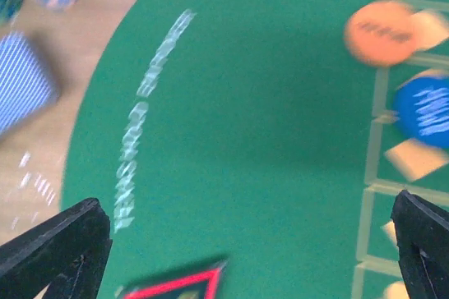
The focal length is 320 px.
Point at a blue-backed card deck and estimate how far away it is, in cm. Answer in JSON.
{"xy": [20, 83], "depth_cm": 23.1}
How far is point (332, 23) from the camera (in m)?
0.24
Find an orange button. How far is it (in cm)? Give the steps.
Pixel: (381, 37)
Endpoints: (346, 40), (413, 27)
Size in the image = sqrt((413 - 346)**2 + (40 - 27)**2) = 68 px
Physical size ~ 4.7 cm
Distance = focal length * physical size / size in the image = 320 * 4.7 / 68 = 22.1 cm
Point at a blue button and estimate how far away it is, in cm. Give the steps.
Pixel: (437, 113)
Endpoints: (436, 78), (436, 146)
Size in the image = 146 - 78 = 68 px
Physical size ~ 4.5 cm
Distance = focal length * physical size / size in the image = 320 * 4.5 / 68 = 21.2 cm
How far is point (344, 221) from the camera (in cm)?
19.8
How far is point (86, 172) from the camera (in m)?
0.23
